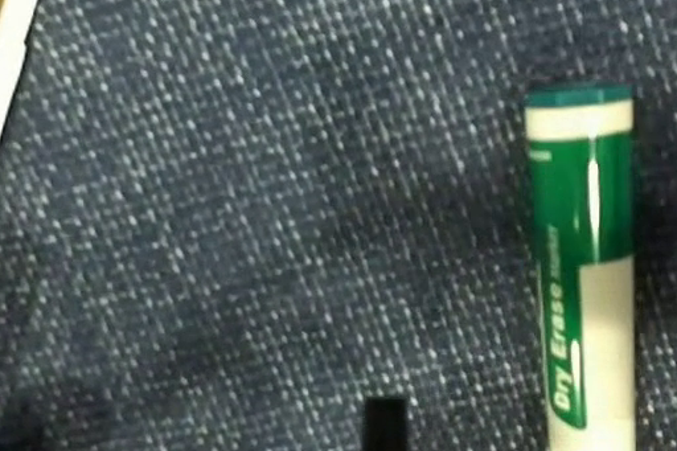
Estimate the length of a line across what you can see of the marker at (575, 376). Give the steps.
Real size ≈ 1.8 cm
Endpoints: (543, 376), (634, 376)
Size in the image = 634 - 543 = 91 px
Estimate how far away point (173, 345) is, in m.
0.21
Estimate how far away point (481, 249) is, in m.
0.20
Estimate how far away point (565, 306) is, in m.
0.19
